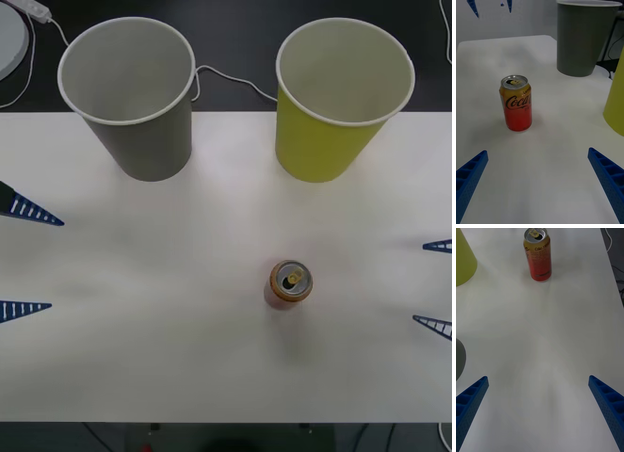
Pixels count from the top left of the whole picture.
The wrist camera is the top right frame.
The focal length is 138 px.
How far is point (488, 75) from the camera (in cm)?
53.6
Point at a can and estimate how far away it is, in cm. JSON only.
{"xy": [516, 103], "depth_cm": 26.9}
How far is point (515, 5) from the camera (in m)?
1.381
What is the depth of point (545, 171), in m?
0.263
